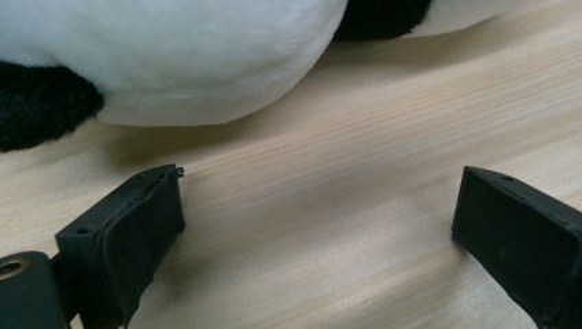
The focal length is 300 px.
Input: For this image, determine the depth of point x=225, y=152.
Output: Somewhere near 117 mm.
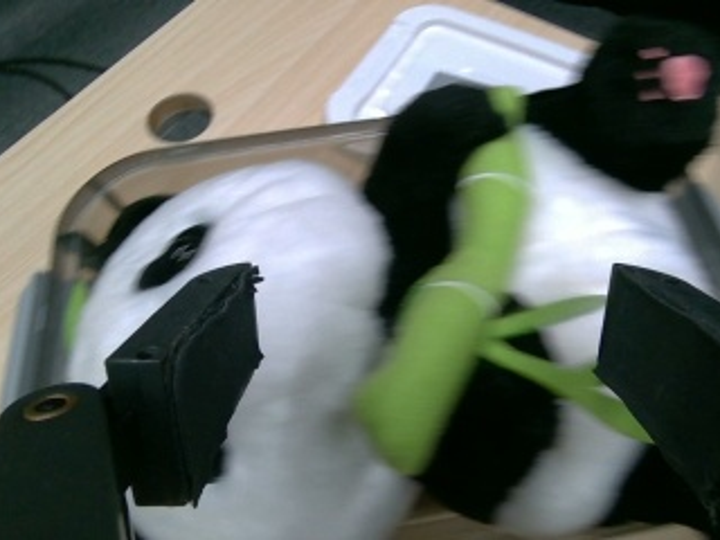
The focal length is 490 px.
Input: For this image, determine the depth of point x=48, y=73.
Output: Somewhere near 1344 mm.
